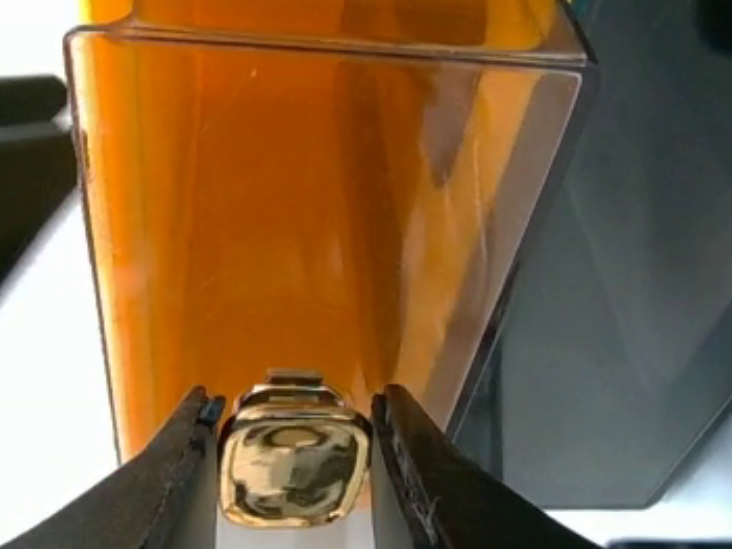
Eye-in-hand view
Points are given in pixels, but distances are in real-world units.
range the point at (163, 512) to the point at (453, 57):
65 mm
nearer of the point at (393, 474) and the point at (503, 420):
The point at (393, 474)
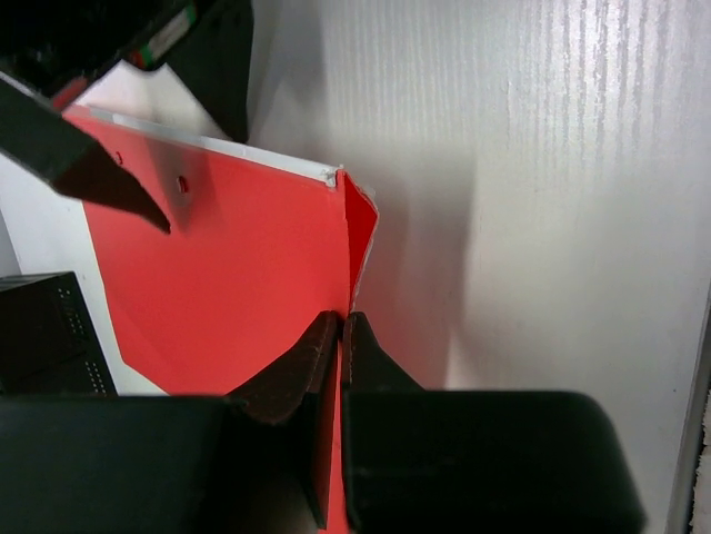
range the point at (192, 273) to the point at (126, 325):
154 mm
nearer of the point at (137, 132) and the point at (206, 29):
The point at (206, 29)
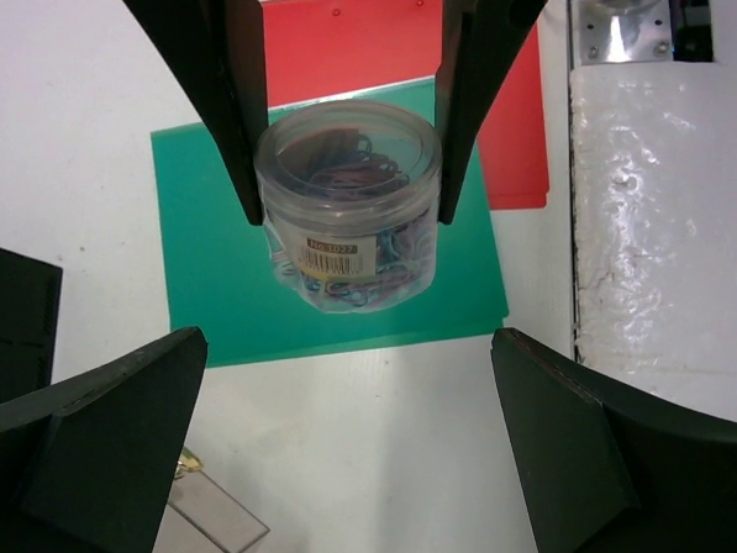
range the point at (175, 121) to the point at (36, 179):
174 mm
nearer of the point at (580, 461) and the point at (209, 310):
The point at (580, 461)
